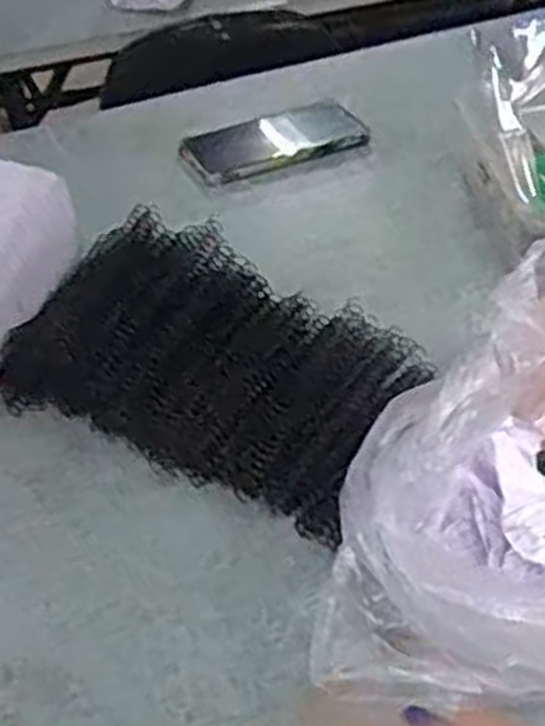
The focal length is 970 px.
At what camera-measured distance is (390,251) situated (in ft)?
2.742

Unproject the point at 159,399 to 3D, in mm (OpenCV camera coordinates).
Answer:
(-78, 25, 672)

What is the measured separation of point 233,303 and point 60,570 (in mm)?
229

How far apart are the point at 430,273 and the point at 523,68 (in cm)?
23.1

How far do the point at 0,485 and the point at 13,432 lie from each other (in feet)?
0.165

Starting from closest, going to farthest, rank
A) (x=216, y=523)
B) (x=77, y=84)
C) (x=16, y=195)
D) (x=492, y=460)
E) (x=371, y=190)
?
1. (x=492, y=460)
2. (x=216, y=523)
3. (x=16, y=195)
4. (x=371, y=190)
5. (x=77, y=84)

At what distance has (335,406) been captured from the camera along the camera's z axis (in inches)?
25.46

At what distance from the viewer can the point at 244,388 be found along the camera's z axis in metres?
0.659

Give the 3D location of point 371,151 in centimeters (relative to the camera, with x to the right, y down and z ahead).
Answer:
(9.9, -21.1, 98.6)

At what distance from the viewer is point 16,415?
681mm

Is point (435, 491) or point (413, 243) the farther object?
point (413, 243)

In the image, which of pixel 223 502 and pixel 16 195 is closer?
pixel 223 502

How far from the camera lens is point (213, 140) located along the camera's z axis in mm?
992

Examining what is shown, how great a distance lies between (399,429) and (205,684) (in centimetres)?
18.8

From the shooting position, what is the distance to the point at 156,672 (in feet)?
1.717

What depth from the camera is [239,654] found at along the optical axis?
0.532 m

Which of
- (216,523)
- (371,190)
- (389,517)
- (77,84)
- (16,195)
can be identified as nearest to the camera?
(389,517)

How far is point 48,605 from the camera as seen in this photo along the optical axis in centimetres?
56.4

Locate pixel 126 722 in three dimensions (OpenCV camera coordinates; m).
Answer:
(-0.077, 0.190, 0.502)

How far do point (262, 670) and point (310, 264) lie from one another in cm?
41.0

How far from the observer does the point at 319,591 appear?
0.555m

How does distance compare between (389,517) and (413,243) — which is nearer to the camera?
(389,517)

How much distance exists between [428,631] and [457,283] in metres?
0.386
